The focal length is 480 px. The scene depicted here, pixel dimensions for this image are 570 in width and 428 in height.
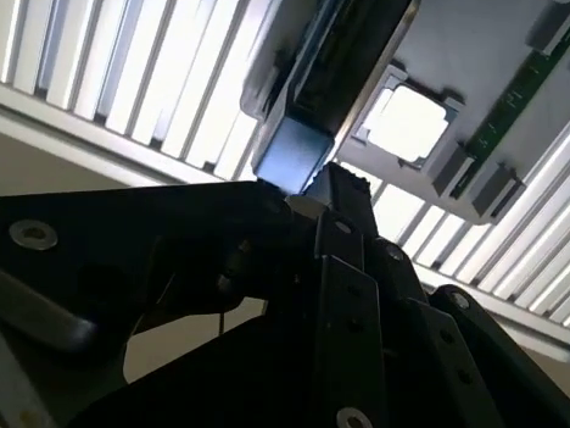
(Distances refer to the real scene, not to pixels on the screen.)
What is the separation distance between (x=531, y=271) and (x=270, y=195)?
1.120 feet

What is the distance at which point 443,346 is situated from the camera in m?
0.090

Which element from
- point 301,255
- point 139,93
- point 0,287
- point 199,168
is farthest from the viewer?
point 199,168

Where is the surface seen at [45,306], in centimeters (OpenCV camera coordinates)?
(-3.3, 1.3, 6.9)

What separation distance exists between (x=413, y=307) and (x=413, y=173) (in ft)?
0.805

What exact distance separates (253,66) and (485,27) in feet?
0.476

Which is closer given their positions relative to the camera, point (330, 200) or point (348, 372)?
point (348, 372)

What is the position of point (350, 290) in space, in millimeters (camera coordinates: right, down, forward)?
(13, 15, 94)

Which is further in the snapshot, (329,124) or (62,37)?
(62,37)

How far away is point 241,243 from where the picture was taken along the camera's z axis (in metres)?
0.103

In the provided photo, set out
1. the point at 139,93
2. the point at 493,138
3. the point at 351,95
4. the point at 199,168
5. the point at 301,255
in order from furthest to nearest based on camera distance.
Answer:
the point at 199,168 → the point at 139,93 → the point at 493,138 → the point at 351,95 → the point at 301,255

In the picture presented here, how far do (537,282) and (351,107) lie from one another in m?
0.308

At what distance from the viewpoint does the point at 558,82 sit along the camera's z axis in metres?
0.297

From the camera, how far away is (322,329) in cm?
8.0

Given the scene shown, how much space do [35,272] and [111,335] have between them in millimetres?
14

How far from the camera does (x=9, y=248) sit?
0.074m

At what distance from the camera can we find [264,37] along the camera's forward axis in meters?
0.302

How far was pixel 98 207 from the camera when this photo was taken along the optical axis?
90mm

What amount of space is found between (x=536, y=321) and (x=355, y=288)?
0.383m

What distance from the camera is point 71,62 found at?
322mm

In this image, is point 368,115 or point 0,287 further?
point 368,115

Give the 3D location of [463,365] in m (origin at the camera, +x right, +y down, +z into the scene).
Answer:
(0.033, 0.028, 0.087)

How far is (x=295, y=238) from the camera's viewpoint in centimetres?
11.3
